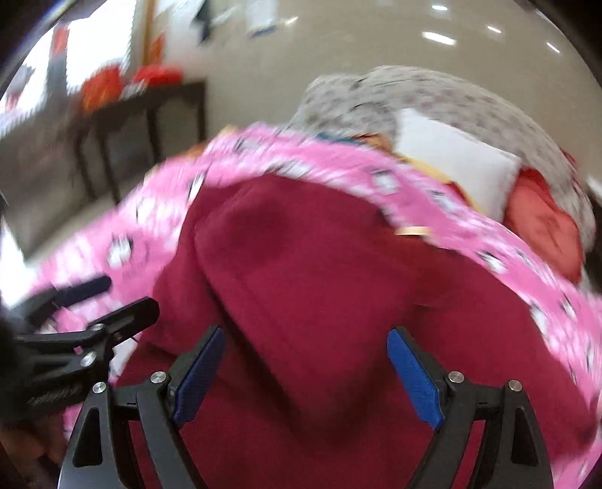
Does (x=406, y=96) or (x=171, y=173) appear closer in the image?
(x=171, y=173)

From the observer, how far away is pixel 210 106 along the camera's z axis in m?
1.262

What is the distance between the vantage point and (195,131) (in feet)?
4.658

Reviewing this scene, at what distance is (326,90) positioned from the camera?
670mm

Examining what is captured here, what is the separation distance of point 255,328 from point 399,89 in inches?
33.49

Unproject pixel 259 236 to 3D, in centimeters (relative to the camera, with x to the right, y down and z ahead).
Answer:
(-3.4, -2.4, 17.8)

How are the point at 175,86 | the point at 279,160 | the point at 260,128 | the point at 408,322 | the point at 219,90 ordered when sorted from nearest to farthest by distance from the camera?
the point at 408,322 < the point at 279,160 < the point at 260,128 < the point at 175,86 < the point at 219,90

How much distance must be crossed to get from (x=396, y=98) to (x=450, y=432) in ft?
2.840

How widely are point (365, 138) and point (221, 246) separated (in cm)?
64.3

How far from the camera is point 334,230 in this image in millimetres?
189

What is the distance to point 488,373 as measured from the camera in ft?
0.412

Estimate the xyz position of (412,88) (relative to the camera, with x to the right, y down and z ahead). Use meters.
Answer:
(0.369, -0.600, 0.547)

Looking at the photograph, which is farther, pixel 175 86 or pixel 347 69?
pixel 175 86

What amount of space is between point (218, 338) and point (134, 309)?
2.31 inches

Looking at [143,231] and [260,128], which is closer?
[143,231]

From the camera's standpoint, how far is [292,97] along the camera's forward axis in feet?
3.282

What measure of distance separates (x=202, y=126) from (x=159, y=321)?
1755mm

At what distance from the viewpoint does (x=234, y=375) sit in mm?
135

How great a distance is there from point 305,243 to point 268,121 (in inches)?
51.57

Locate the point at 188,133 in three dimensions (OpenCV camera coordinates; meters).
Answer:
(-0.903, -1.057, 1.459)

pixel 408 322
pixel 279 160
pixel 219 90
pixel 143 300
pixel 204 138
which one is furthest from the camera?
pixel 204 138

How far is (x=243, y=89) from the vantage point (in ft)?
3.566

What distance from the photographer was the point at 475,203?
0.484 m
